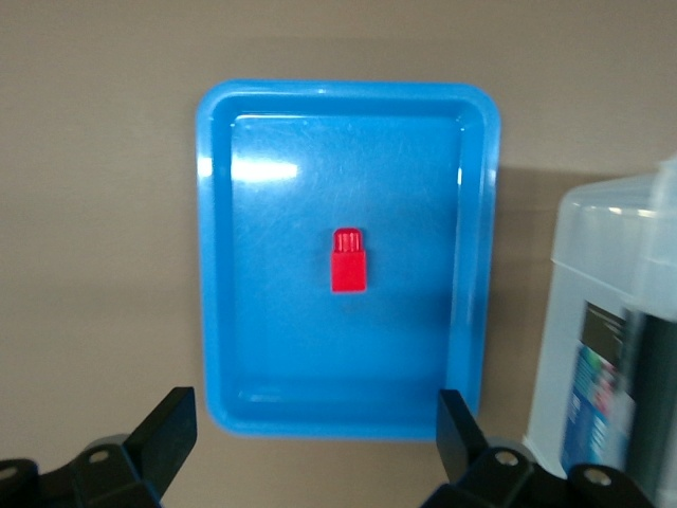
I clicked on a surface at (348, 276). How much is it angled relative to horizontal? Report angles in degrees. 1 degree
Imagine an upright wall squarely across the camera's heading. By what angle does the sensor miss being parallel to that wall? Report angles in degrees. 81 degrees
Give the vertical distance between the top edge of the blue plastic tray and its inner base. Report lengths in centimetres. 2.7 cm
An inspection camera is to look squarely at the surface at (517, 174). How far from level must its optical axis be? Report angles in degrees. 90 degrees
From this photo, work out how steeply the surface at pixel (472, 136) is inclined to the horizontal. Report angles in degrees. 65 degrees
